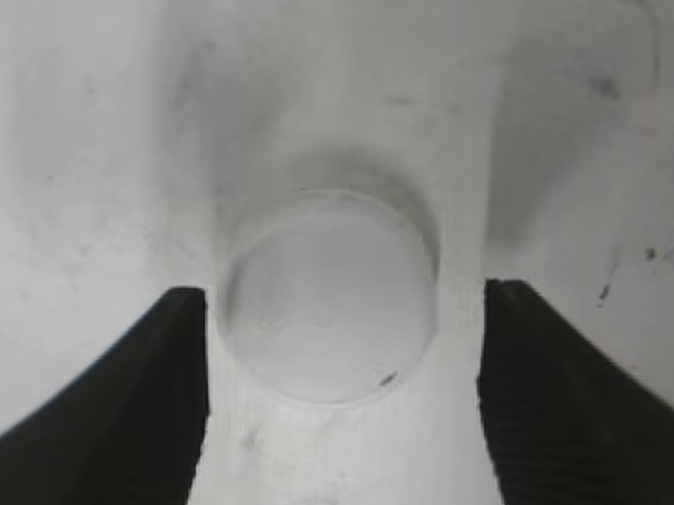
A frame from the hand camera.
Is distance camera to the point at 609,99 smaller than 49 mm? no
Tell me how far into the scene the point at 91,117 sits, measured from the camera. Approximately 13 cm.
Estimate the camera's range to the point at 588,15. Maybe 12 cm.
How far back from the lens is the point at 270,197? 13 cm.
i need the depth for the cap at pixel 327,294 It's 13 cm away.
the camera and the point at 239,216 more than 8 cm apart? yes
